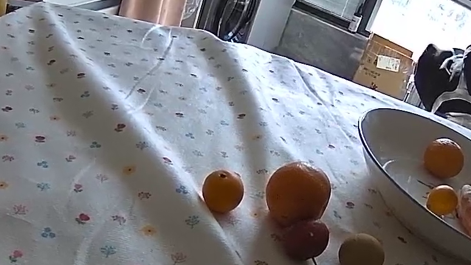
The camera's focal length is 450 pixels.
<question>If the box drawn around the small brown fruit at 361,253 is expanded until it covers the small orange at 222,189 too, which vertical edge of the box stays where it was, the right or left one?</question>
<answer>Right.</answer>
<question>Splitting the picture with one vertical line so the small brown fruit at 361,253 and the small orange at 222,189 land on different sides, which side gets the small orange at 222,189: left or right?</question>
<answer>Left.</answer>
<question>A graduated filter darkens the photo progressively toward its bottom edge. Which of the small brown fruit at 361,253 or the large orange at 296,189 gets darkened more?</question>
<answer>The small brown fruit.</answer>
